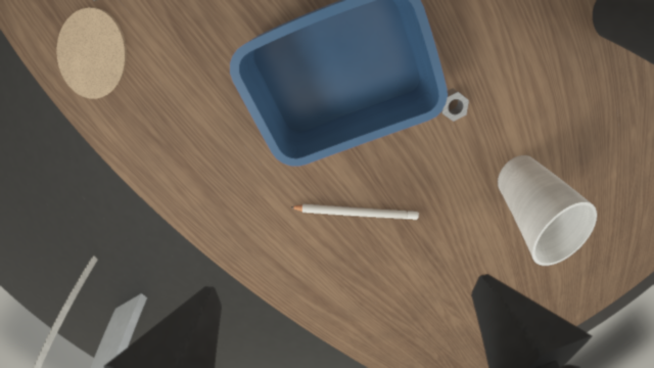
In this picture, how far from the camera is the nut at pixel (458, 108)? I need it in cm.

28.4 cm

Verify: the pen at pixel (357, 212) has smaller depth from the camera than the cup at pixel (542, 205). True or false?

false

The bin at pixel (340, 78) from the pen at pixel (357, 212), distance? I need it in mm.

149 mm

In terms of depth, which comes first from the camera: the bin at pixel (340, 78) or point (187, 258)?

the bin at pixel (340, 78)

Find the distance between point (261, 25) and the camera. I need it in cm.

24.5 cm

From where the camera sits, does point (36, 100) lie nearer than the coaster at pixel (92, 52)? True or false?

false

